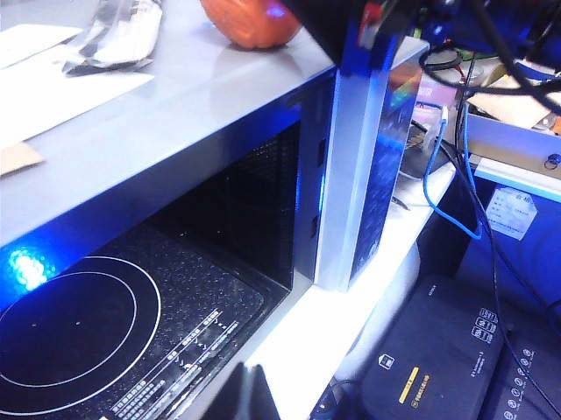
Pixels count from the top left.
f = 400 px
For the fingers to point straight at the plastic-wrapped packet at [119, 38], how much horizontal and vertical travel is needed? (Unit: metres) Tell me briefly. Approximately 0.099 m to the left and 0.052 m up.
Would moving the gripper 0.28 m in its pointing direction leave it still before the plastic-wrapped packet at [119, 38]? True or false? False.
